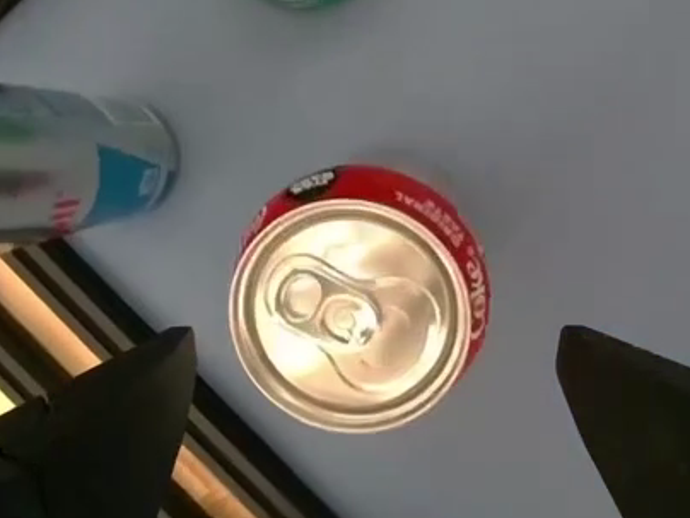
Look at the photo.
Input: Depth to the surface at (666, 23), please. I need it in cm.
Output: About 20.2 centimeters.
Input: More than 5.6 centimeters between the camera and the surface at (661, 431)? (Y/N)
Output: Y.
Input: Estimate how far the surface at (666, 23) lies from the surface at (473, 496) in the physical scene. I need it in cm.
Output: About 20.3 centimeters.
